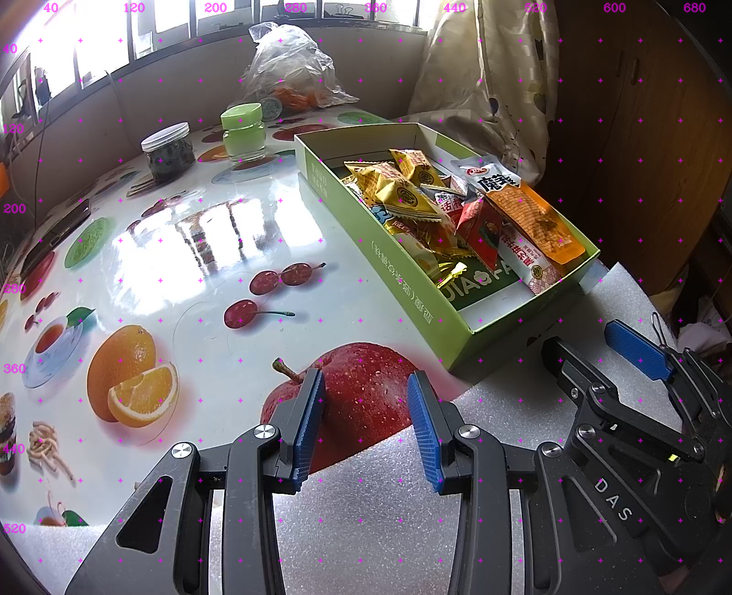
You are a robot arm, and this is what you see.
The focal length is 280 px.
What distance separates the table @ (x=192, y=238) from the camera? 19 cm
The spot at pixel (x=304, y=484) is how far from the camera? 9 cm
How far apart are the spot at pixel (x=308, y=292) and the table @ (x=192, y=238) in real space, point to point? 12 cm
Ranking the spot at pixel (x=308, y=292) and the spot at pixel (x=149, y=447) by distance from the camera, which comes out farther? the spot at pixel (x=308, y=292)
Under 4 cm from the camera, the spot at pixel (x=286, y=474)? no
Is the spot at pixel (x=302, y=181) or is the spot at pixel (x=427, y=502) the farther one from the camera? the spot at pixel (x=302, y=181)
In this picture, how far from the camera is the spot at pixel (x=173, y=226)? 20 cm
